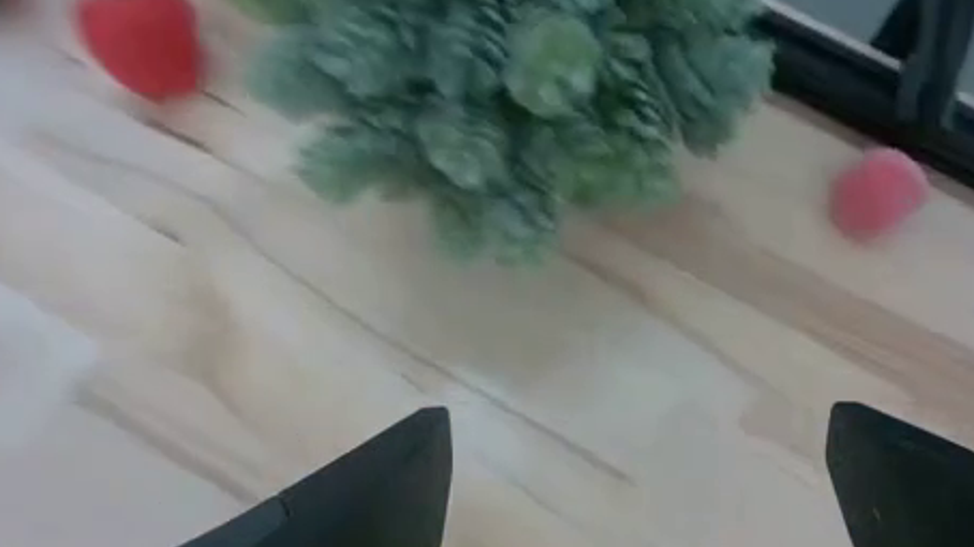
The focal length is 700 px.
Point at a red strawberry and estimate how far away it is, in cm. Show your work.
Location: (136, 16)
Opposite edges: (89, 50), (196, 28)
Apparent size = √((196 - 89)² + (50 - 28)²) = 109 px
Physical size ≈ 3.9 cm
Depth = focal length × physical size / apparent size = 700 × 3.9 / 109 = 25.0 cm
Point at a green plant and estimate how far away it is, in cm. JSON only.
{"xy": [509, 56], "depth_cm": 14.7}
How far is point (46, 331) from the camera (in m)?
0.245
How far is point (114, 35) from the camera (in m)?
0.254
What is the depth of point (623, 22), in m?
0.165
